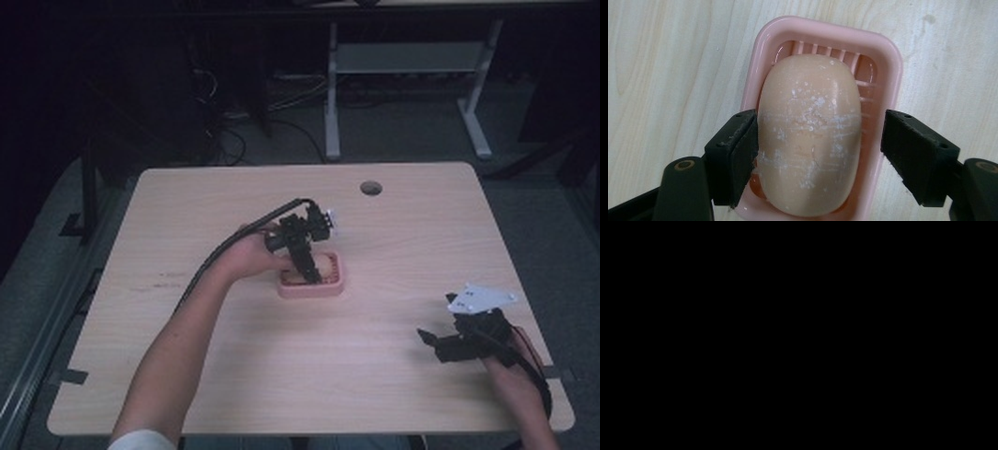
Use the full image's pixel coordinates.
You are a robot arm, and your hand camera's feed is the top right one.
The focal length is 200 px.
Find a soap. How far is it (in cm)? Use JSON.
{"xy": [808, 134], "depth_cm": 10.0}
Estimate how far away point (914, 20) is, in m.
0.14
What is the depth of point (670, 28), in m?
0.15
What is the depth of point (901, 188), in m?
0.15
